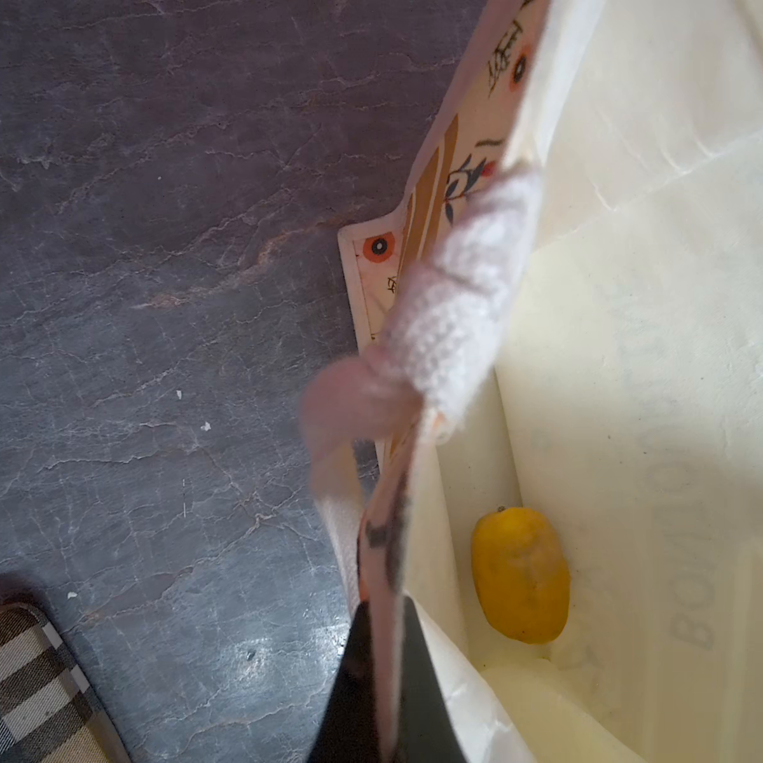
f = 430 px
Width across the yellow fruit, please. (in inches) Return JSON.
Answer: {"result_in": 2.5}
